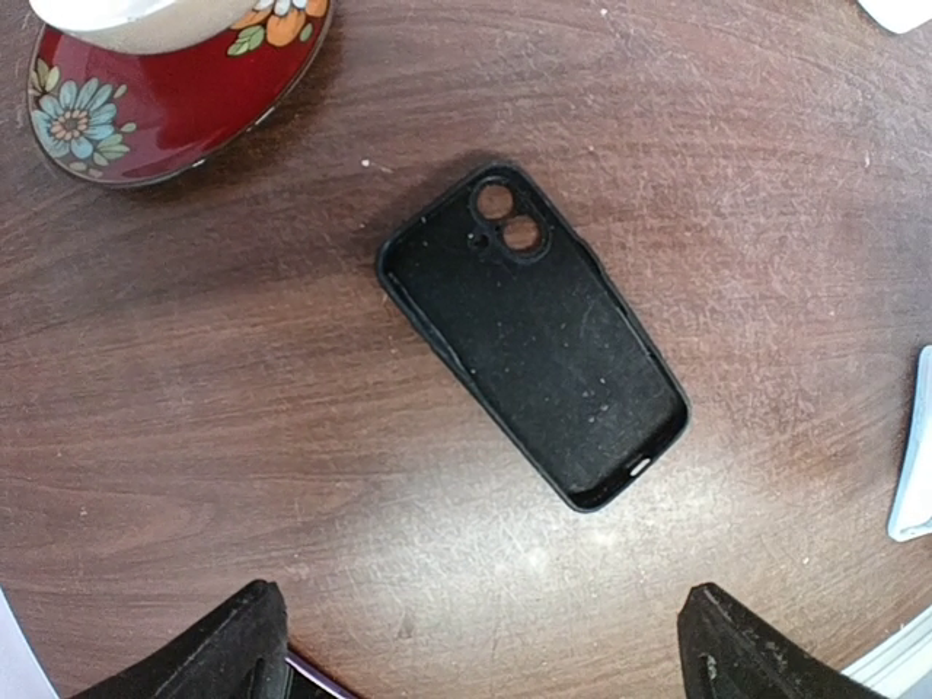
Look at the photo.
### If this image were projected onto a see-through screen, is the red flowered bowl at (121, 120) on the right or left for viewers on the projector's side? Answer in JSON.
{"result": "left"}

### Want the red flowered bowl at (121, 120) farther from the image centre? Push it from which side, left or right? Answer in JSON.
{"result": "right"}

